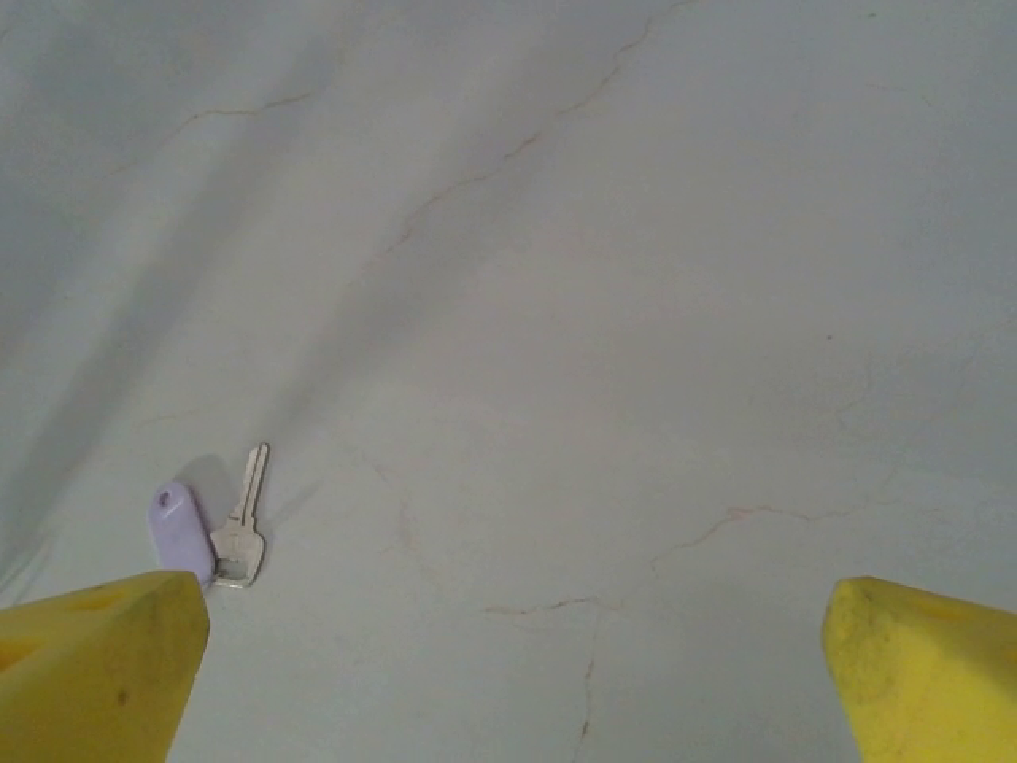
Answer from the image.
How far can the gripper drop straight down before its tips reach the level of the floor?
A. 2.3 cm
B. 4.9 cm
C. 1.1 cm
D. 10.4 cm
D
